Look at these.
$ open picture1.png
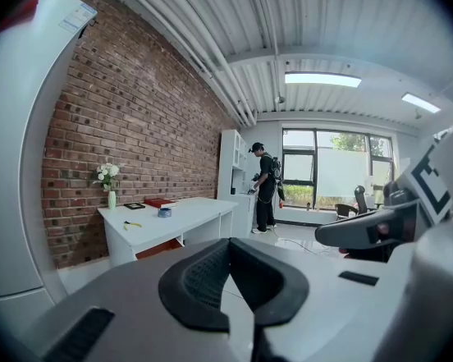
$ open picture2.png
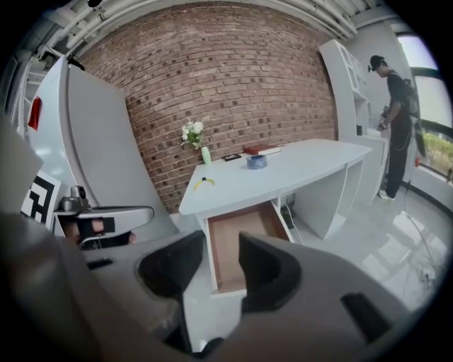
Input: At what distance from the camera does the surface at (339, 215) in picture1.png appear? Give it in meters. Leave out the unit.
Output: 2.02
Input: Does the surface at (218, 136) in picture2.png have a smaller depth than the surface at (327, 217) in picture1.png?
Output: Yes.
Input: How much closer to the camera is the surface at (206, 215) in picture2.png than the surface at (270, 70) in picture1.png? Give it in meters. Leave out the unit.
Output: 1.24
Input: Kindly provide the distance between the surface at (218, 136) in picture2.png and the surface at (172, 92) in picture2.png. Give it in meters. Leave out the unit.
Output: 0.48
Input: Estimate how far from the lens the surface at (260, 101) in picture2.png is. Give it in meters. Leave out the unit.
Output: 0.71
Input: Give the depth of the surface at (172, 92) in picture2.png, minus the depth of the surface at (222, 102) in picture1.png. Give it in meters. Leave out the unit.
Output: -1.56
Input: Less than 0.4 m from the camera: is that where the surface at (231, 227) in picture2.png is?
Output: No.
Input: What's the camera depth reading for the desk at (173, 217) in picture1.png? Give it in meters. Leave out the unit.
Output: 0.73
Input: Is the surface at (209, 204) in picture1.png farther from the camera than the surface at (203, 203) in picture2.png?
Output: Yes.
